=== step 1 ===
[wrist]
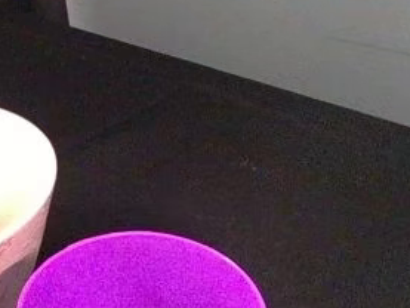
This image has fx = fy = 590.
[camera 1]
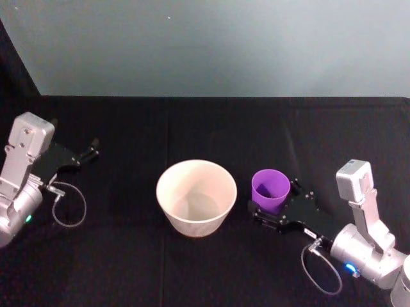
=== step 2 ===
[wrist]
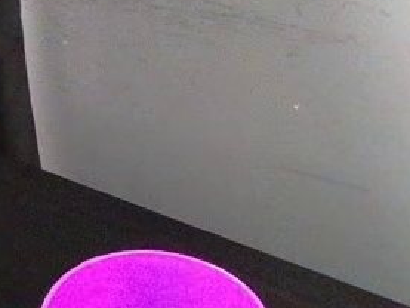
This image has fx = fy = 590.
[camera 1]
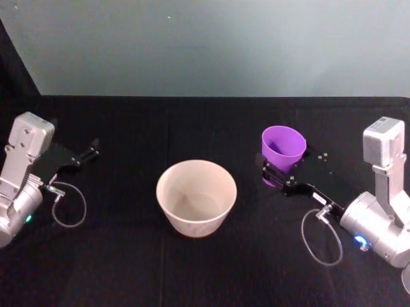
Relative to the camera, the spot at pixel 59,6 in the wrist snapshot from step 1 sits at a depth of 871mm.
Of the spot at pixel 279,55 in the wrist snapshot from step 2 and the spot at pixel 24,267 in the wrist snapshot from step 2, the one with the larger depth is the spot at pixel 279,55 in the wrist snapshot from step 2.
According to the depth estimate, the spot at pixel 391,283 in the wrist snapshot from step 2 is 801mm from the camera.
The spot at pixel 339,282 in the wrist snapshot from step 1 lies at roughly 295mm from the camera.
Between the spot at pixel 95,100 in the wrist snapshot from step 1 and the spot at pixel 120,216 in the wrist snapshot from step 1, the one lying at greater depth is the spot at pixel 95,100 in the wrist snapshot from step 1.
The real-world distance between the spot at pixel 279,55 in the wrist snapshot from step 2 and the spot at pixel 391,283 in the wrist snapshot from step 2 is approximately 328mm.
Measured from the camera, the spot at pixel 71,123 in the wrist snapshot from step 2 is 996mm away.
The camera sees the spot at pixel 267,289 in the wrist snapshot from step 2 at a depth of 474mm.
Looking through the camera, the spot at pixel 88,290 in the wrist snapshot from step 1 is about 155mm away.
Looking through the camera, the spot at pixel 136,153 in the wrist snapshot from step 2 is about 941mm away.
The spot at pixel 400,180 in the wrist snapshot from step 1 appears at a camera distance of 377mm.
